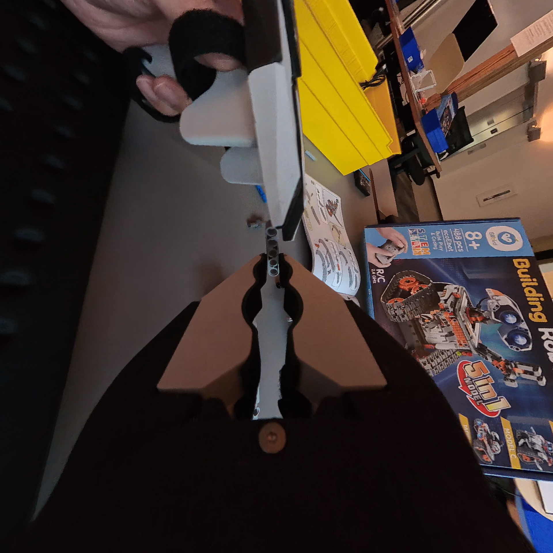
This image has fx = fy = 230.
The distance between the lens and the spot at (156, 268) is 168 mm.
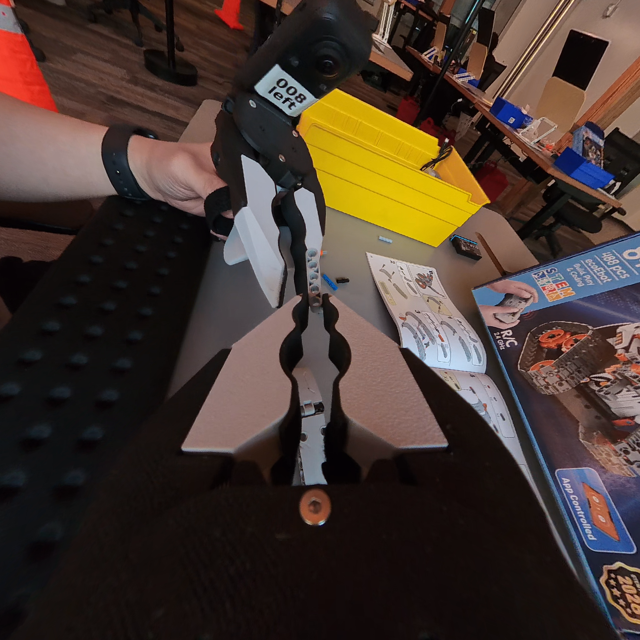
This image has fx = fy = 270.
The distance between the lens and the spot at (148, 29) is 2473 mm.
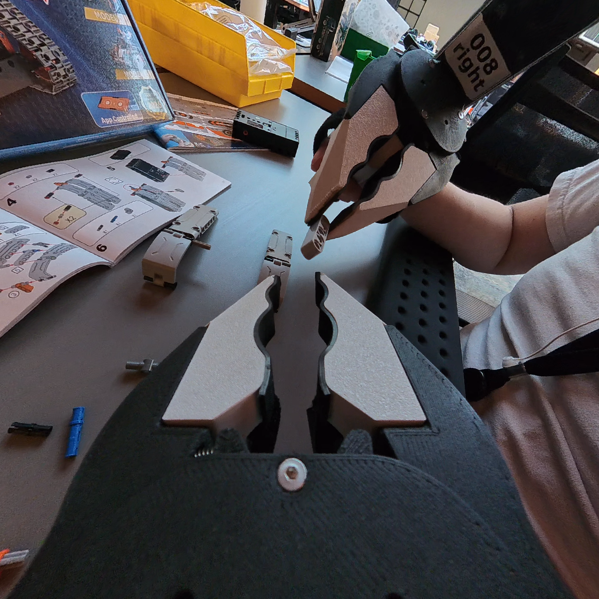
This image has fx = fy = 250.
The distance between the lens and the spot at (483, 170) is 889 mm.
